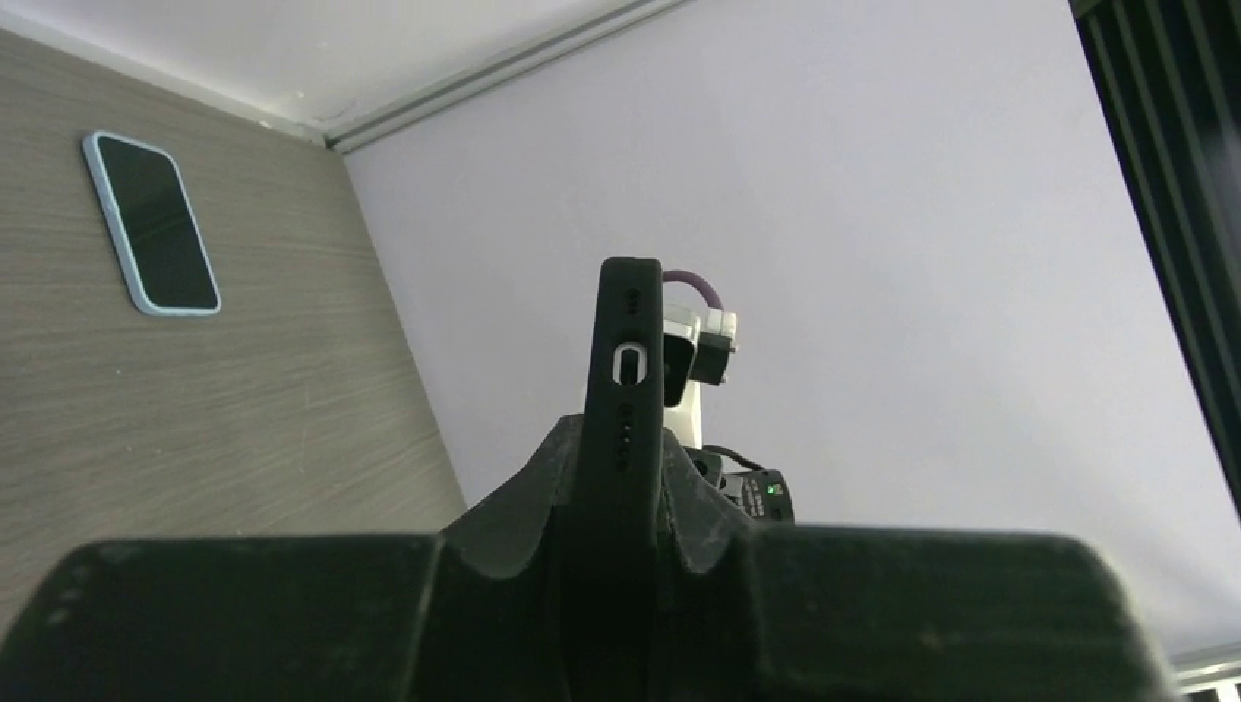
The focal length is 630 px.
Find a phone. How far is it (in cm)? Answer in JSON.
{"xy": [148, 212], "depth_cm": 51.7}
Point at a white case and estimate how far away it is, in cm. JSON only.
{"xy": [139, 299], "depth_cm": 48.6}
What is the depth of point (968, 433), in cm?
81.8
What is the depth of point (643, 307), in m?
0.122
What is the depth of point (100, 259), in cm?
47.4
